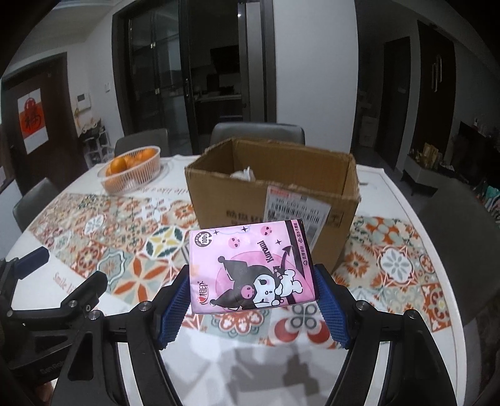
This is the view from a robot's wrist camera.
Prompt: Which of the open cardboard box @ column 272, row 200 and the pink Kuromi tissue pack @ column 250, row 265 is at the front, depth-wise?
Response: The pink Kuromi tissue pack sits closer.

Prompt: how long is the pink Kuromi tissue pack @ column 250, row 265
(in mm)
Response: It's 68 millimetres long.

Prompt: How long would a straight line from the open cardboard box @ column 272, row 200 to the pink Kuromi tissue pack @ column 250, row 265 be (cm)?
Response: That's roughly 13.3 centimetres.

